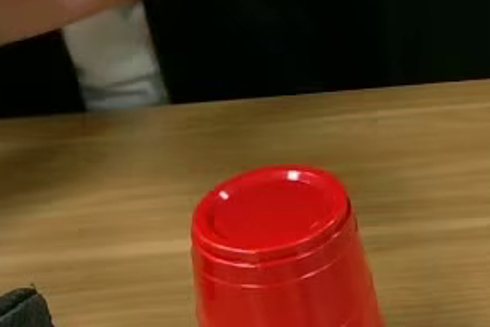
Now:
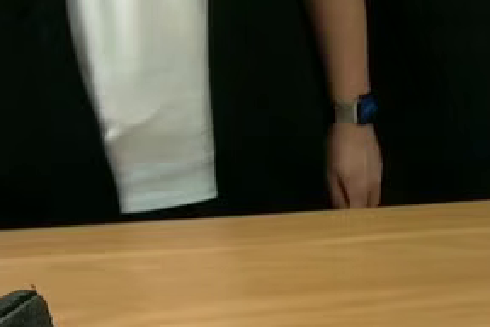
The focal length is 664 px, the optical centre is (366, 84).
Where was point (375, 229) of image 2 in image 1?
[364, 107]
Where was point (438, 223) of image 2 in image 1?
[438, 101]
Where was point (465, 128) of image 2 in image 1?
[467, 21]
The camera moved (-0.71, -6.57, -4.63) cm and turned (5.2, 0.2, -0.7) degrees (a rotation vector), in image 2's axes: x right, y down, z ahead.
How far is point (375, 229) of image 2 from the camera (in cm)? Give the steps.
Match in image 1: (364, 107)
Lens distortion: small
Corrected for the turn = (364, 107) rotated by (-5.2, -0.2, 0.7) degrees = (361, 168)
Shift in y = 168 - 229 = -61 px
Pixels from centre = 168 - 84 = 84 px
Depth = (focal length * move down - pixels from centre * move ahead) / shift = (664 * (-6.57) - 84 * (-4.63)) / (-61) = (-4362.48 - (-388.92)) / (-61) = -3973.56 / (-61) = 65.1 cm
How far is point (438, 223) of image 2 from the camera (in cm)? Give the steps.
Match in image 1: (438, 101)
Lens distortion: small
Corrected for the turn = (438, 101) rotated by (-5.2, -0.2, 0.7) degrees = (436, 162)
Shift in y = 162 - 223 = -61 px
Pixels from centre = 162 - 84 = 78 px
Depth = (focal length * move down - pixels from centre * move ahead) / shift = (664 * (-6.57) - 78 * (-4.63)) / (-61) = (-4362.48 - (-361.14)) / (-61) = -4001.34 / (-61) = 65.6 cm
